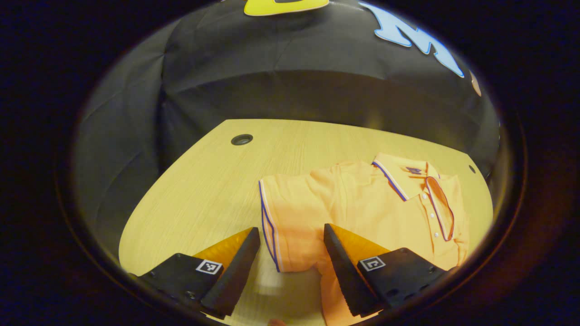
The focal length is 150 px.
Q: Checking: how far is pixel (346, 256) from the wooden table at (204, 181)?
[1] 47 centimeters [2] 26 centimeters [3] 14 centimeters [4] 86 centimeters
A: 2
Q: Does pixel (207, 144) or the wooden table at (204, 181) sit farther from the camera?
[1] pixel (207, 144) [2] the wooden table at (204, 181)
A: 1
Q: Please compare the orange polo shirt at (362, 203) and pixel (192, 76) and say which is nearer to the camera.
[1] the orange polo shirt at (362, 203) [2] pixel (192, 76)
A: 1
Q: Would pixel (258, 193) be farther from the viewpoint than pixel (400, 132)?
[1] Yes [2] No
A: 2
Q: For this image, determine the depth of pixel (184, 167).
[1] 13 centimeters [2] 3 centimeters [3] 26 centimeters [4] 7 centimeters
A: 3
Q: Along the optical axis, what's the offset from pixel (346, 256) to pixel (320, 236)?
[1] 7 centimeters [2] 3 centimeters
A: 1
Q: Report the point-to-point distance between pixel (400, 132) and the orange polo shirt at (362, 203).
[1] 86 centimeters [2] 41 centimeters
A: 2
